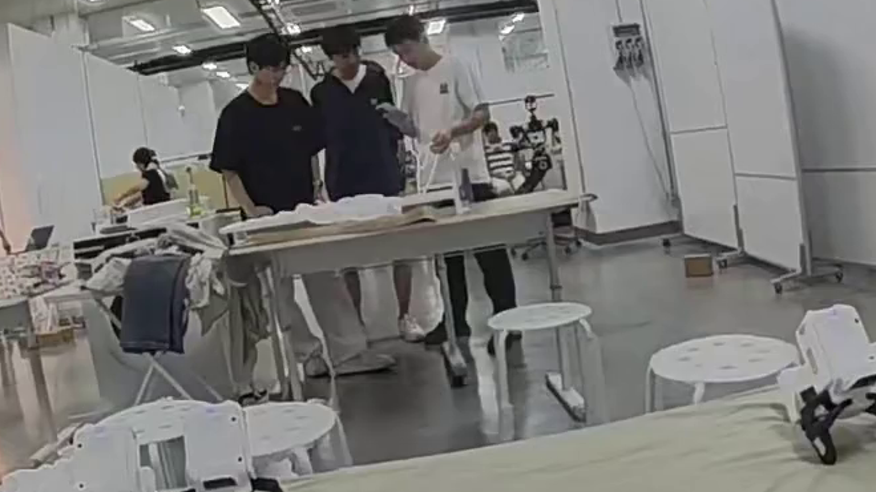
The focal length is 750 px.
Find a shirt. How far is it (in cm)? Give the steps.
Position in the image: (262, 140)
Opposite edges: (214, 140), (314, 154)
Size in the image = sqrt((314 - 214)^2 + (154 - 140)^2) = 101 px
Actual size: about 51.1 cm
Depth = focal length * actual size / size in the image = 750 * 51.1 / 101 = 379.5 cm
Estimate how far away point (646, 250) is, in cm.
565.5
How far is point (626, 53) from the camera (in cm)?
601.4
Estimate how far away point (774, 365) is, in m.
1.314
